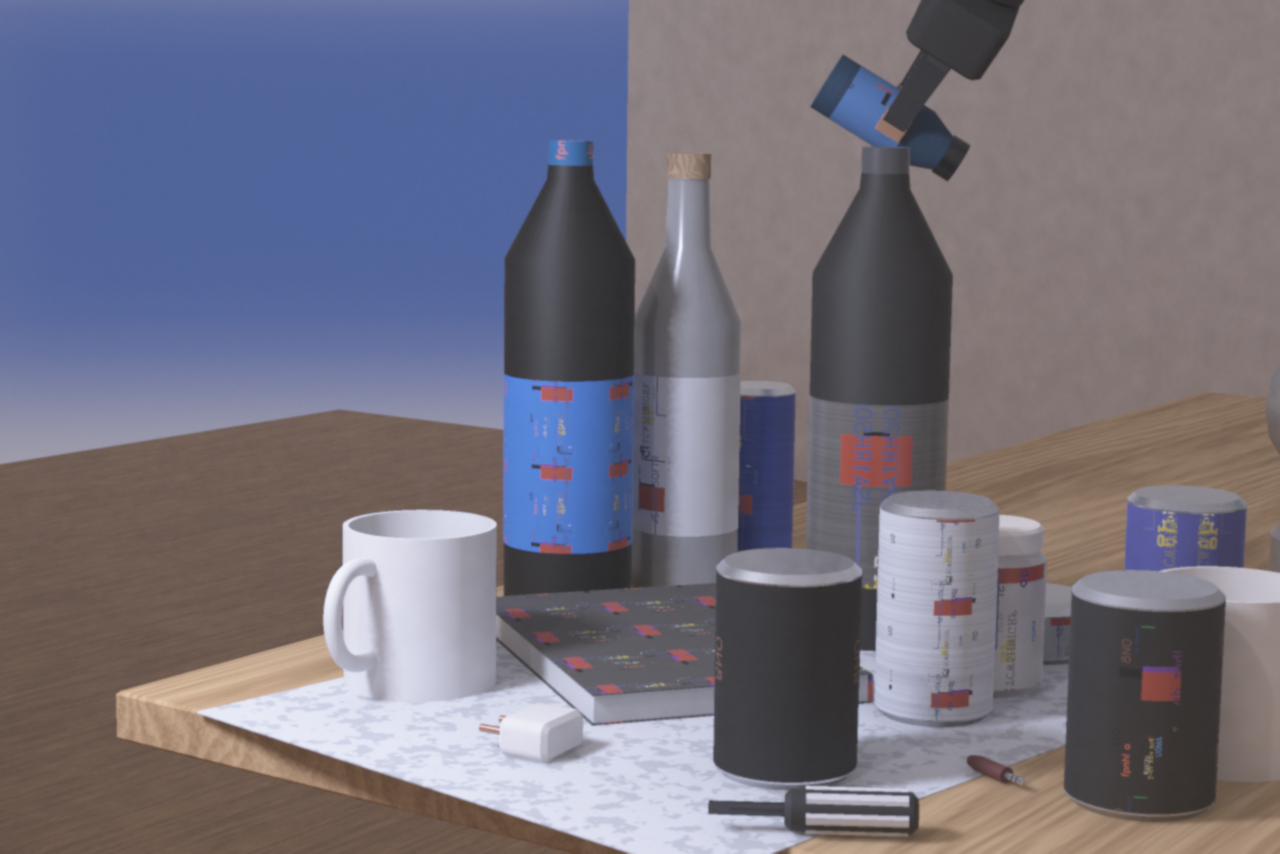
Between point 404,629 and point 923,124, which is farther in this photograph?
point 923,124

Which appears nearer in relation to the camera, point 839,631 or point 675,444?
point 839,631

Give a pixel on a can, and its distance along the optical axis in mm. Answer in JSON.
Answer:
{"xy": [1144, 694], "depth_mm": 1096}

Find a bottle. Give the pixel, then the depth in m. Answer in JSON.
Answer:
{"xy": [568, 388], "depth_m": 1.506}

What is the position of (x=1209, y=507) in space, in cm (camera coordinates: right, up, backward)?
(31.6, -4.5, -127.1)

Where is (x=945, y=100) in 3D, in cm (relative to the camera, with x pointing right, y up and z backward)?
(78.1, 83.5, -586.2)

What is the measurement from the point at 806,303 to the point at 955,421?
0.634 m

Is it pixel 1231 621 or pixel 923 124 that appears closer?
pixel 1231 621

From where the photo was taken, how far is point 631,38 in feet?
22.475

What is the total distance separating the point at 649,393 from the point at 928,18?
0.315 m

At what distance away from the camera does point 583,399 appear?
150.8 cm

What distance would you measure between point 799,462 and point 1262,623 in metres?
5.258

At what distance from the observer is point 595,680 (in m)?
1.285

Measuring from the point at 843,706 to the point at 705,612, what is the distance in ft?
1.013

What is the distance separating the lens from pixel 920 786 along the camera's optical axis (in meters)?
1.157

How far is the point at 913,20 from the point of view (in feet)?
4.897

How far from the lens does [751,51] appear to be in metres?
6.432

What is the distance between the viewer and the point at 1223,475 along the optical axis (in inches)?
82.55

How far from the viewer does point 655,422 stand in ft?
5.166
